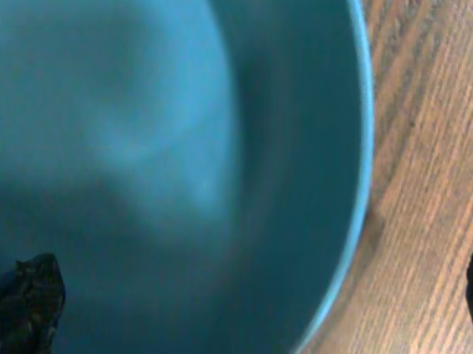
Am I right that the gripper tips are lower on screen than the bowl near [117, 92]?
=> Yes.
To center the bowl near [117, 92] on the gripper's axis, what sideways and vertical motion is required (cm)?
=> 4.8 cm left, 2.5 cm up.
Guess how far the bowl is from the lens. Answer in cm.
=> Approx. 13.9 cm.
